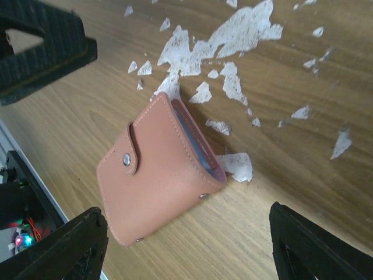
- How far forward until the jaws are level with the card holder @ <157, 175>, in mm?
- Approximately 55 millimeters
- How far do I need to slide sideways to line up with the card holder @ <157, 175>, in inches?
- Left by 0.8 inches
